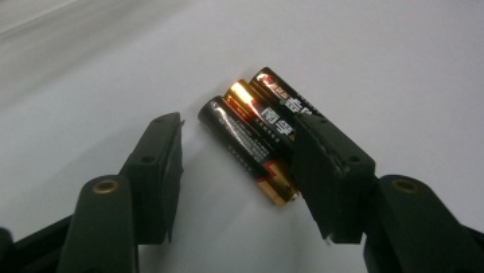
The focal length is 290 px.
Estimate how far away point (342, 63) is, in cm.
16.0
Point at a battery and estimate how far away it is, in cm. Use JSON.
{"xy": [225, 123], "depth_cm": 11.9}
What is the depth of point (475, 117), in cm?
15.8
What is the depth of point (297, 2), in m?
0.178
